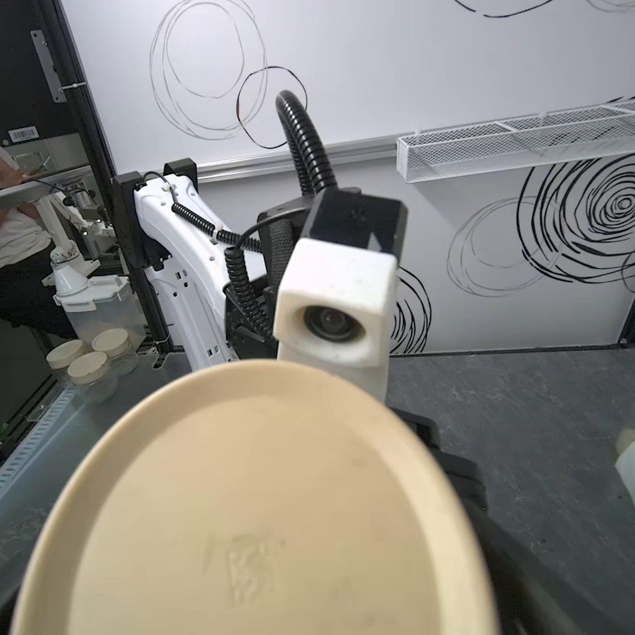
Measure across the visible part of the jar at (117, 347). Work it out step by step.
Actual span ≈ 10.5 cm
Edges: (103, 331), (134, 367)
Span in the image = √((134 - 103)² + (367 - 331)²) = 48 px
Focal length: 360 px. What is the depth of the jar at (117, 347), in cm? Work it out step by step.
Depth = focal length × actual span / span in the image = 360 × 10.5 / 48 = 78.8 cm
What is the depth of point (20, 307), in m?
1.42
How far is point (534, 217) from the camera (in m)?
0.65
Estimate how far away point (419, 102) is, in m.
0.58
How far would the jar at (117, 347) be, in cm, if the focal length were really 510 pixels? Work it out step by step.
Depth = focal length × actual span / span in the image = 510 × 10.5 / 48 = 111.6 cm
